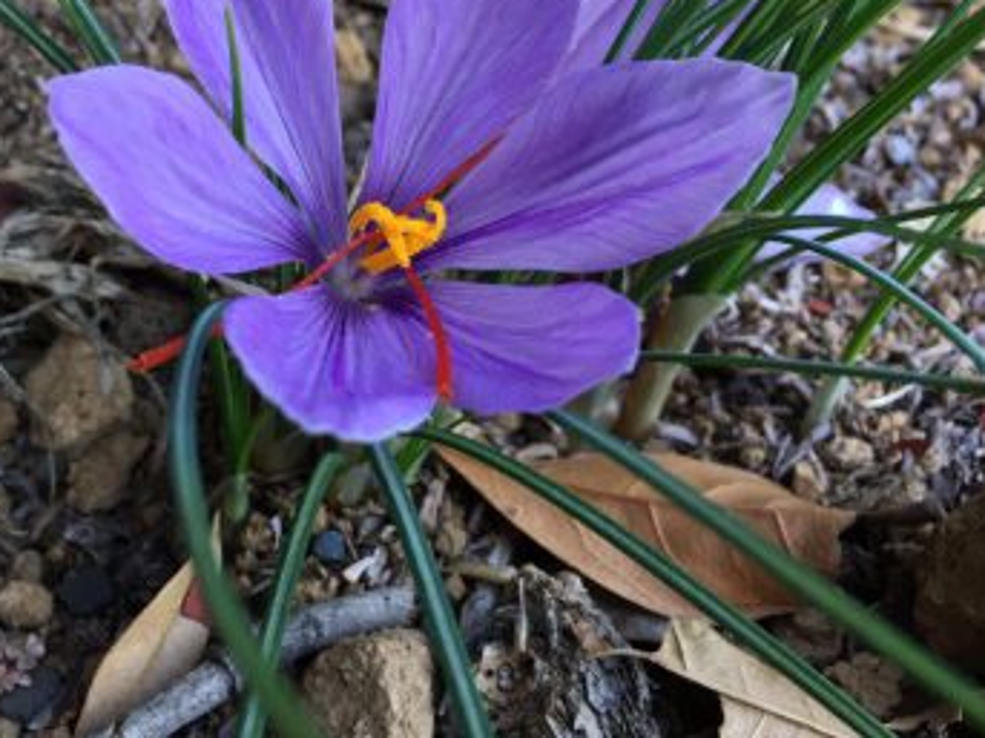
[request] The stone at (x=76, y=394) less wide than 3cm? Return a boolean.
[reply] true
[request] How wide must the gripper open to fit around the dry leaf at (x=667, y=526)?
[reply] Maybe 1.7cm.
[request] What's the straight distance from the stone at (x=76, y=394) over to the purple flower at (x=429, y=150)?
[reply] About 5.5cm.
